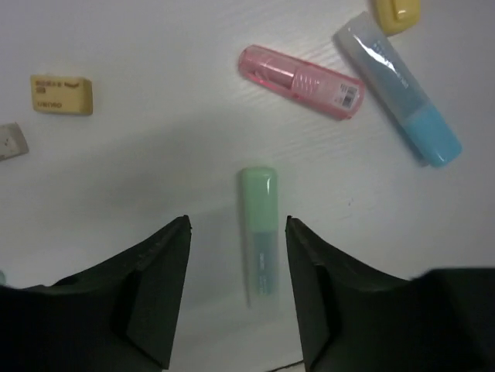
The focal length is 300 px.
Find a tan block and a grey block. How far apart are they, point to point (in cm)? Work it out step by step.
Tan block: at (62, 94), depth: about 19.0 cm
Grey block: at (9, 141), depth: about 19.7 cm
Gap across the image: about 4.8 cm
Depth gap = 19.7 - 19.0 = 0.7 cm
Total distance = sqrt(gap across the image^2 + depth gap^2) = sqrt(4.8^2 + 0.7^2) = 4.9 cm
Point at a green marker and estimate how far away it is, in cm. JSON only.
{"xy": [259, 233], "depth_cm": 21.6}
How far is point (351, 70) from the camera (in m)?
0.205
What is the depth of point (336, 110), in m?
0.202
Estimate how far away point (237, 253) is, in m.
0.234
